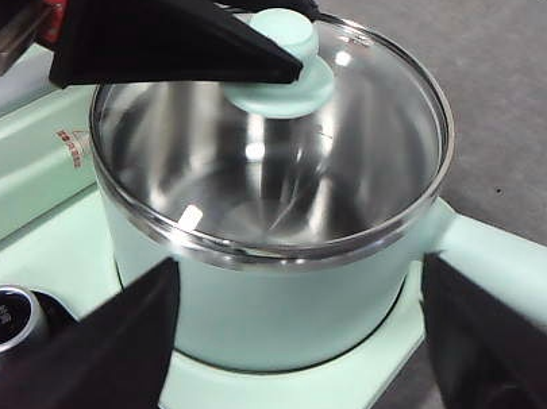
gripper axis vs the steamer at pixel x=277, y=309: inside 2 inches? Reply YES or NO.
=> NO
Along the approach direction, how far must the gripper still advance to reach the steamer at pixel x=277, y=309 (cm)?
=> 9.3 centimeters
